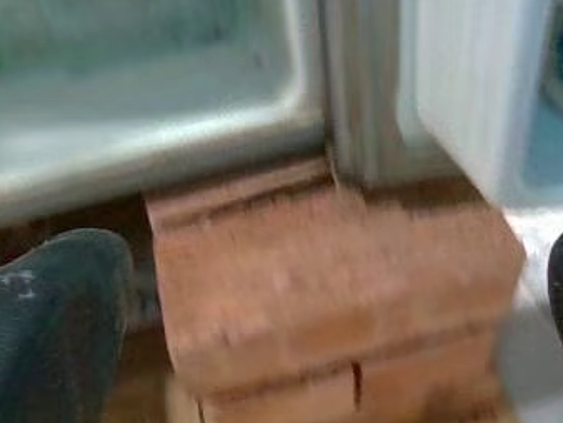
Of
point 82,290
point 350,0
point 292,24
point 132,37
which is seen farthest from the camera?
point 132,37

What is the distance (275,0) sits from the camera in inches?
14.80

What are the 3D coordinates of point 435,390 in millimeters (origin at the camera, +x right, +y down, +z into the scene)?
(105, 122, 454)

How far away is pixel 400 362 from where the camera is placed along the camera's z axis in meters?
0.415

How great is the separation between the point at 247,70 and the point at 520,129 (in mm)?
212

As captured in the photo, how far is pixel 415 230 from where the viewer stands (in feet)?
1.265

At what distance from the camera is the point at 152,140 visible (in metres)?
0.393

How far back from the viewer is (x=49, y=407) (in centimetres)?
7.0

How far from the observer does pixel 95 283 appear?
0.278 feet

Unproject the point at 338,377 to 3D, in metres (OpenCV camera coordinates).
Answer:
(0.035, 0.101, 0.408)

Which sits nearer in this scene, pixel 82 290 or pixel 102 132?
pixel 82 290

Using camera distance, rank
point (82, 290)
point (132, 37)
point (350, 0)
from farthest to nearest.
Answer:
point (132, 37)
point (350, 0)
point (82, 290)

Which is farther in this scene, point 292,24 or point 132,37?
point 132,37

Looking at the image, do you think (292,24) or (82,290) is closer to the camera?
(82,290)

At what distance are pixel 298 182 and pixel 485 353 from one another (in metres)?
0.165

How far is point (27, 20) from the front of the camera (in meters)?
0.406

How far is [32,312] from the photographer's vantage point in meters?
0.070

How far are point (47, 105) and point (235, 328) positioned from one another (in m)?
0.185

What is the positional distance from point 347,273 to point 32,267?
302 millimetres

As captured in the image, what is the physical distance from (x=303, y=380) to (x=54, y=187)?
0.184 metres

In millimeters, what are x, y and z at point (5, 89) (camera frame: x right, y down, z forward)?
(-174, -77, 433)

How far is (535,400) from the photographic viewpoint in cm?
50.9
